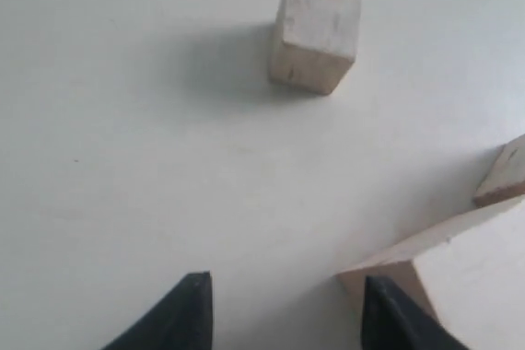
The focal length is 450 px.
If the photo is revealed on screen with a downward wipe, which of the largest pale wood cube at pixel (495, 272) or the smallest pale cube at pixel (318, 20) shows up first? the smallest pale cube
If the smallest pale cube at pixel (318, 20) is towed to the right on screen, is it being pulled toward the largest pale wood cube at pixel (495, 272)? yes
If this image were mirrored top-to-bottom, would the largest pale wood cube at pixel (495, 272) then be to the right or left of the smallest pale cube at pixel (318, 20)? right
